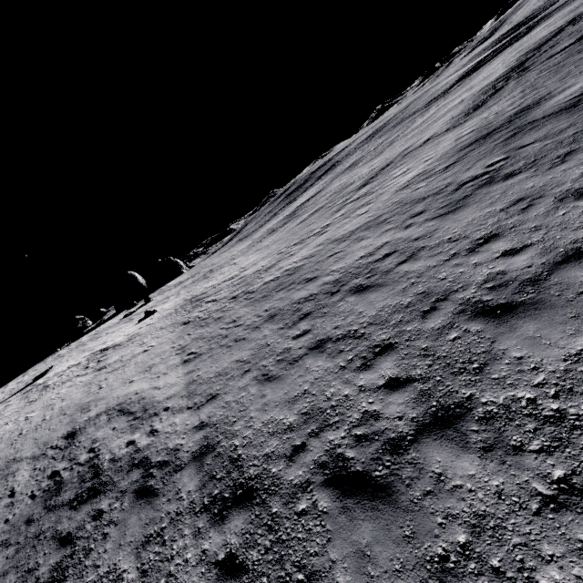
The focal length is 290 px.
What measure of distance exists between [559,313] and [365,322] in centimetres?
391

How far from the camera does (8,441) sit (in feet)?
50.0

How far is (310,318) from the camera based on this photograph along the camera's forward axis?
10.0m

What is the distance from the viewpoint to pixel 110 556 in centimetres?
626

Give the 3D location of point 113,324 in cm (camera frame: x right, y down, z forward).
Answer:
(-2822, 527, 4619)

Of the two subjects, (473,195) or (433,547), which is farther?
(473,195)

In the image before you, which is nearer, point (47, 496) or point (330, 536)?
point (330, 536)

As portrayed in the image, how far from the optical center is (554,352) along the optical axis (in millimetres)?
4363

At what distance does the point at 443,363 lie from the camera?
17.6 feet

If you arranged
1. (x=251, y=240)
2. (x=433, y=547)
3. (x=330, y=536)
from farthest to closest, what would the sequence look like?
(x=251, y=240) > (x=330, y=536) > (x=433, y=547)

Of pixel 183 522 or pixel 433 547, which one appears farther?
pixel 183 522

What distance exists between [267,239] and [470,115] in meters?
24.0

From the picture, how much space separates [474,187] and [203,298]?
2051 centimetres

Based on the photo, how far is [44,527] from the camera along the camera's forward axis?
8.33 m

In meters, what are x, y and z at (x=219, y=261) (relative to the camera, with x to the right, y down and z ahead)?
(-13.68, -5.59, 55.06)

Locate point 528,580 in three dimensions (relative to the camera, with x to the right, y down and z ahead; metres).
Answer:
(2.31, 2.82, 2.84)

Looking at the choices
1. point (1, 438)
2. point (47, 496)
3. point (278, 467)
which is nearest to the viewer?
point (278, 467)

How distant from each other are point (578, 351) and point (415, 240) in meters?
6.41

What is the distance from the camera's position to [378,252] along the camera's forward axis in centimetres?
1102

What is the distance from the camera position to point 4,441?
611 inches

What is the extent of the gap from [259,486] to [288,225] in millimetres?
32459

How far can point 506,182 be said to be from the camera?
9383 millimetres

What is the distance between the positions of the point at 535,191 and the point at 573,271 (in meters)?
3.95
